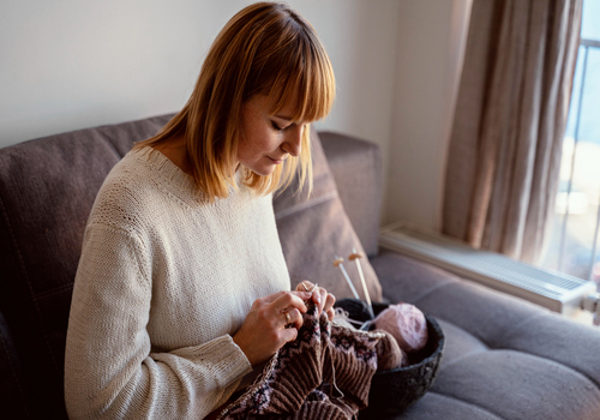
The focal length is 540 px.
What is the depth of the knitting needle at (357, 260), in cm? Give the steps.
Opposite edges: (349, 254), (373, 317)
True span ≈ 16.1 cm
Span in the image = √((373 − 349)² + (317 − 254)²) = 67 px
Distance = focal length × true span ÷ span in the image = 540 × 16.1 ÷ 67 = 129.8 cm
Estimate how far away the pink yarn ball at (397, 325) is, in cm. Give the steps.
Opposite edges: (380, 311), (424, 346)
True span ≈ 12.5 cm
Span in the image = √((424 − 380)² + (346 − 311)²) = 56 px
Distance = focal length × true span ÷ span in the image = 540 × 12.5 ÷ 56 = 120.5 cm
